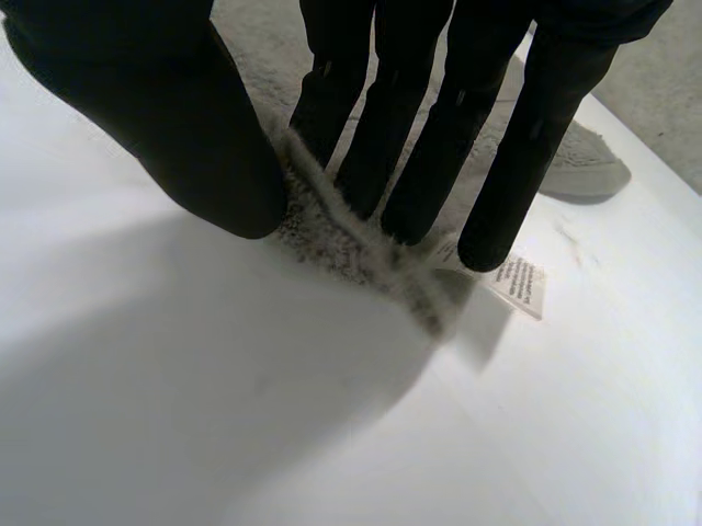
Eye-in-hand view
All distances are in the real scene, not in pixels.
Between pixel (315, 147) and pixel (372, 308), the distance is 0.054 m.
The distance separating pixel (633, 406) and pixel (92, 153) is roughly 0.229 m.
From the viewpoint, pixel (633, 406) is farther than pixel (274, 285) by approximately 0.058 m.
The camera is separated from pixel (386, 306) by 0.146 m.
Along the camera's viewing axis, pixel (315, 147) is 0.132 m out.
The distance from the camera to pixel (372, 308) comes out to 0.142 m.
